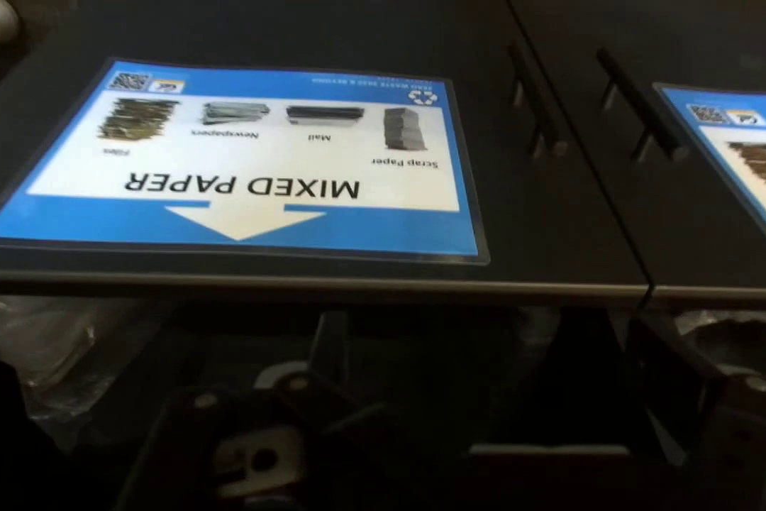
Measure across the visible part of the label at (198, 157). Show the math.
Actual size ≈ 29.1 cm
Edges: (45, 152), (468, 168)
Apparent size = √((468 - 45)² + (168 - 152)²) = 423 px
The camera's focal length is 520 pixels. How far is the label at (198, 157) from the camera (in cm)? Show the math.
Depth = focal length × actual size / apparent size = 520 × 29.1 / 423 = 35.8 cm
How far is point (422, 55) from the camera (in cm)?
50.6
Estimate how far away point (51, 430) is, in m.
0.418
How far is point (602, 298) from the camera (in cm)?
30.7
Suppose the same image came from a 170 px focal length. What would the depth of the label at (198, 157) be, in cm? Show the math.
Depth = focal length × actual size / apparent size = 170 × 29.1 / 423 = 11.7 cm
